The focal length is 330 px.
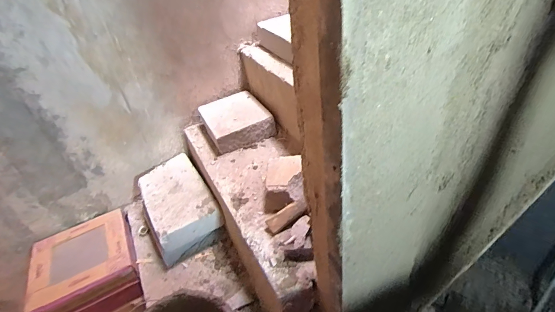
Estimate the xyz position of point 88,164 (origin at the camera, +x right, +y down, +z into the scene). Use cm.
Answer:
(-66.2, 3.0, 115.6)

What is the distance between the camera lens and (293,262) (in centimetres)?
70.8

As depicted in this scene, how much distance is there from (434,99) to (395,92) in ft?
0.215

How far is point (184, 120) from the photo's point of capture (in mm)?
1245

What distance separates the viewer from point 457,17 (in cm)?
30.6

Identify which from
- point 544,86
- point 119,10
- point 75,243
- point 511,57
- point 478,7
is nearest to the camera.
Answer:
point 478,7

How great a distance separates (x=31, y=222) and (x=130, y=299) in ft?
1.500

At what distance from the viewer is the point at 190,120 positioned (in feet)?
4.136

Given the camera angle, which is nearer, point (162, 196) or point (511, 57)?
point (511, 57)

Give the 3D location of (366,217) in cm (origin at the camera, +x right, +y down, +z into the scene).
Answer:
(11.2, 7.7, 41.4)

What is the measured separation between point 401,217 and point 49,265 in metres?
1.231

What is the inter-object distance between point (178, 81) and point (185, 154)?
30.9cm

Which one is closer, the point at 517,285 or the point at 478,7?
the point at 478,7

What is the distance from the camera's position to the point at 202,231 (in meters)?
1.044

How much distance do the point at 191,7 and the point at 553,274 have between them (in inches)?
79.48

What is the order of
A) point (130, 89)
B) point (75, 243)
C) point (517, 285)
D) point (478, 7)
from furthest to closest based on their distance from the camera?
point (517, 285)
point (75, 243)
point (130, 89)
point (478, 7)

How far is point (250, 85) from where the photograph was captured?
1.240 m

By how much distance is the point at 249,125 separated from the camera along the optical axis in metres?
1.079

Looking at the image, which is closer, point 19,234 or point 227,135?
point 227,135

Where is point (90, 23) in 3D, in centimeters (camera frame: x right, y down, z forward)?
(-54.4, -38.5, 96.1)

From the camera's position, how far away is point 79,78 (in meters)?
0.992

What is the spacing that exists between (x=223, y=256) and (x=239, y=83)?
0.645 meters

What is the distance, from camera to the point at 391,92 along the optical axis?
31.6cm
